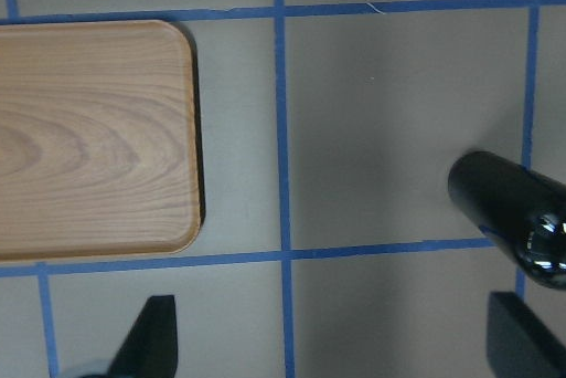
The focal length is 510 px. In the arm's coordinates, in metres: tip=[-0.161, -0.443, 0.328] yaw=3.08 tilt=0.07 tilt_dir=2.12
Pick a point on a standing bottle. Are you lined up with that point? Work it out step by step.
Standing bottle: pixel (534, 220)
Going straight down, the gripper lands at: (288, 126)
Offset right in the image ~ 0.167 m
Offset up in the image ~ -0.044 m
Image right, in the arm's axes = (cos(yaw), sin(yaw)) = (cos(3.08), sin(3.08)) = (-0.998, 0.062)
Image up, in the arm's axes = (-sin(yaw), cos(yaw)) = (-0.062, -0.998)
Move = offset right * image right + offset up * image up = 0.167 * (-0.998, 0.062) + (-0.044) * (-0.062, -0.998) = (-0.164, 0.054) m
Target = tip + move = (-0.161, -0.443) + (-0.164, 0.054) = (-0.325, -0.389) m
Length of the move = sqrt((-0.164)**2 + 0.054**2) = 0.173 m
Lined up (within 0.02 m)? 0.173 >= 0.02, so no
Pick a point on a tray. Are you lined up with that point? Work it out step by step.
Tray: pixel (55, 138)
Going straight down, the gripper lands at: (288, 126)
Offset right in the image ~ -0.222 m
Offset up in the image ~ -0.009 m
Image right, in the arm's axes = (cos(yaw), sin(yaw)) = (cos(3.08), sin(3.08)) = (-0.998, 0.062)
Image up, in the arm's axes = (-sin(yaw), cos(yaw)) = (-0.062, -0.998)
Move = offset right * image right + offset up * image up = -0.222 * (-0.998, 0.062) + (-0.009) * (-0.062, -0.998) = (0.222, -0.005) m
Target = tip + move = (-0.161, -0.443) + (0.222, -0.005) = (0.061, -0.448) m
Length of the move = sqrt(0.222**2 + (-0.005)**2) = 0.222 m
Lined up (within 0.02 m)? 0.222 >= 0.02, so no
